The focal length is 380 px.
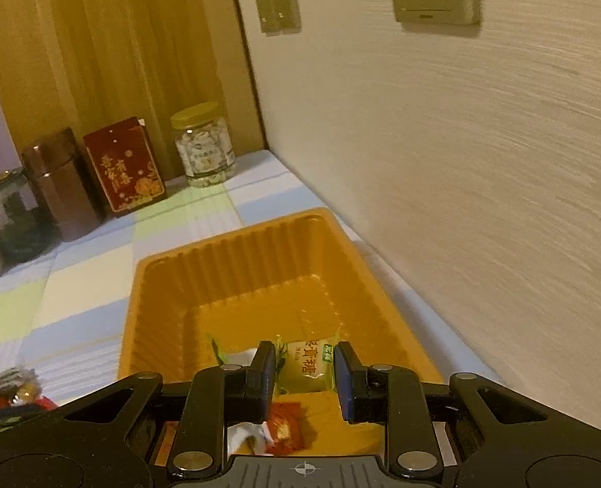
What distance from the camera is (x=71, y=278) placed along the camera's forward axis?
0.520 meters

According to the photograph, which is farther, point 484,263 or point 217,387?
point 484,263

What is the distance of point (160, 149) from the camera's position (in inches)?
28.29

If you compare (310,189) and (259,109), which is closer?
(310,189)

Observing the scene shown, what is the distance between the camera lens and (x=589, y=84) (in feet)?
0.422

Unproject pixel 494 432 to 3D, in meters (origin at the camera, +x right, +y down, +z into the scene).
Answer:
(0.037, 0.036, 0.060)

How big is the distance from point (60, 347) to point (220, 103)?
1.765 ft

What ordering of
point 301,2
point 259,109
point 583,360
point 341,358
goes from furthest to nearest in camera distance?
1. point 259,109
2. point 301,2
3. point 583,360
4. point 341,358

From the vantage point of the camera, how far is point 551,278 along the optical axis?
0.193 m

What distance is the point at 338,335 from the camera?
0.336 m

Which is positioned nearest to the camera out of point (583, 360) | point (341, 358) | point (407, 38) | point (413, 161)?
point (341, 358)

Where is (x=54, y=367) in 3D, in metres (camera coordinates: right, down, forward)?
(-0.285, 0.140, 0.362)

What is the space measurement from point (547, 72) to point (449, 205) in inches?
5.47

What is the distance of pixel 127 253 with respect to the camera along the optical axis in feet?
1.786

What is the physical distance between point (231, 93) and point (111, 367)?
0.568 meters

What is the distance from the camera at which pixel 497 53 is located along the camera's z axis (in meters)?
0.176

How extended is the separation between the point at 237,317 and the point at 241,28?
0.571 meters

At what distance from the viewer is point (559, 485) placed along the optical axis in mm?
42

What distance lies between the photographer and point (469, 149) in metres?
0.233

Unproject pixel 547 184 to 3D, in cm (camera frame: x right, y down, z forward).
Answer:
(13.5, -3.4, 17.8)

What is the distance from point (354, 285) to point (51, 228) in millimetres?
619

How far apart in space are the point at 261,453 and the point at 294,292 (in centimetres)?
18.9

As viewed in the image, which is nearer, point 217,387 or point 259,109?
point 217,387
